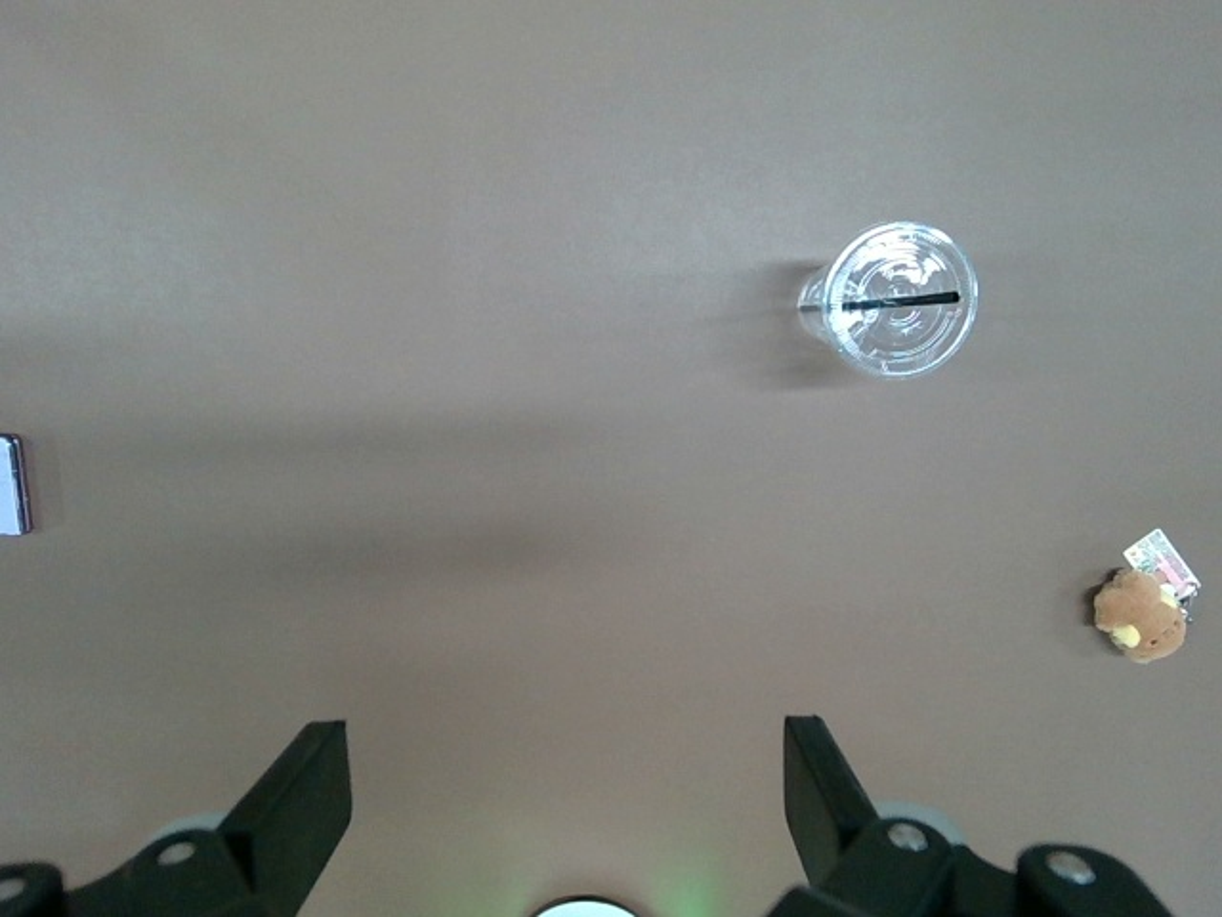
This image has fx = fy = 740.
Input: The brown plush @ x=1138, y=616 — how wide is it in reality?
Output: Roughly 0.077 m.
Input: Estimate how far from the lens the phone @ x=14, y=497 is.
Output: Roughly 0.615 m.
